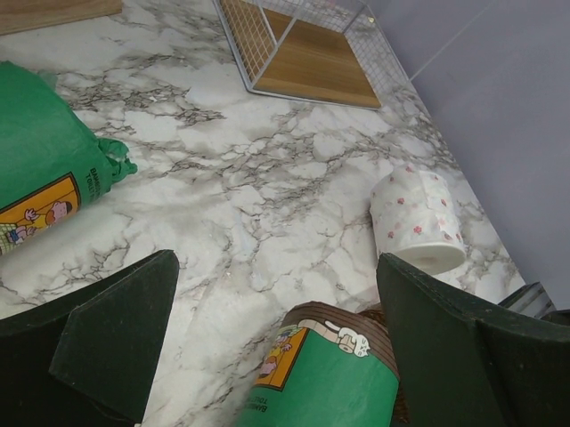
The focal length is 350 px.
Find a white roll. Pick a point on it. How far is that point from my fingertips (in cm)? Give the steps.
Where the fingertips would meet: at (272, 261), depth ≈ 14.9 cm
White roll: at (414, 220), depth ≈ 43.5 cm
Forward = object depth − fingertip depth = 43.5 − 14.9 = 28.6 cm
Right of the fingertips ≈ 16.5 cm
Down from the fingertips ≈ -1.6 cm
Straight-line distance = √(forward² + right² + down²) = √(28.6² + 16.5² + (-1.6)²) = 33.1 cm
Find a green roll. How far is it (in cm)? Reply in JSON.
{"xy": [58, 168], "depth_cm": 23.3}
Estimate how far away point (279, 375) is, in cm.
26.9
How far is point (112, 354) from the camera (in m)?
0.09
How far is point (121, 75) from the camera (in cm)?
39.7
